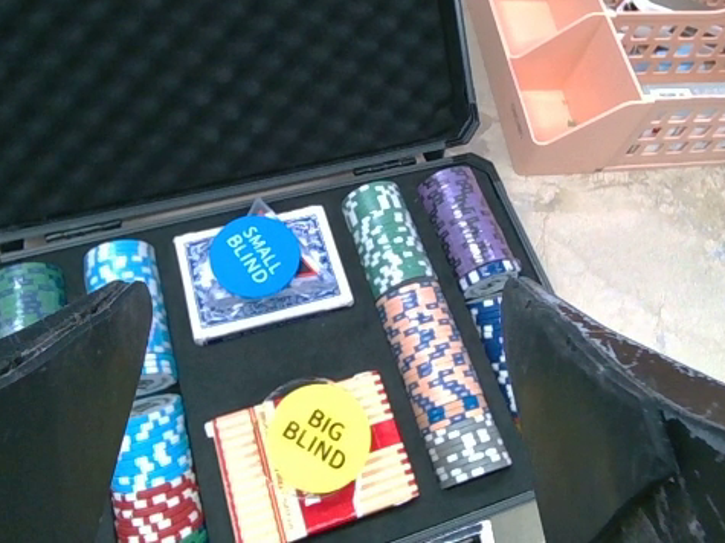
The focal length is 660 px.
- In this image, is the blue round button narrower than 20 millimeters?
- no
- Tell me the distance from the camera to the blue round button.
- 362 millimeters
